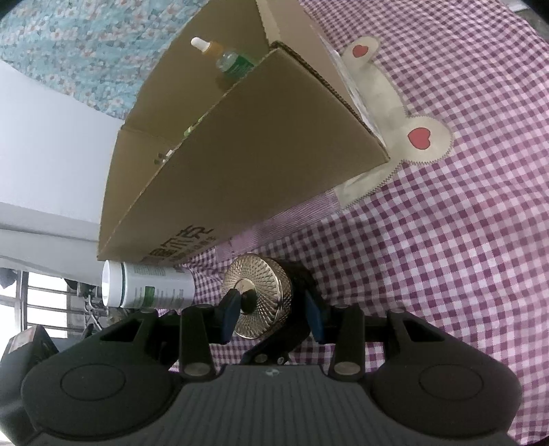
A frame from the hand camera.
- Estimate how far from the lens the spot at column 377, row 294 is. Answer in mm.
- Approximately 145 mm.
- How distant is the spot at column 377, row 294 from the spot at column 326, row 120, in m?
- Approximately 0.104 m.
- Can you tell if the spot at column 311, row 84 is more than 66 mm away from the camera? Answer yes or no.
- Yes.
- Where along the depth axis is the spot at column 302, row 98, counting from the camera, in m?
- Approximately 0.096 m.
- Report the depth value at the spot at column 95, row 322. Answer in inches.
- Approximately 43.7 in.
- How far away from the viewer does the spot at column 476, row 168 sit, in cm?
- Approximately 11.0 cm.
